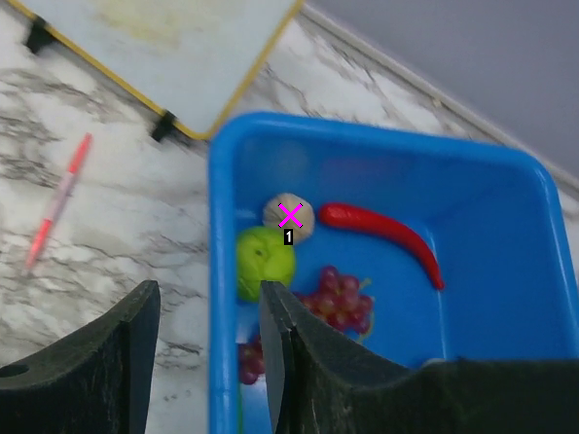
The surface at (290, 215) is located 245 millimetres from the end effector's fingertips.
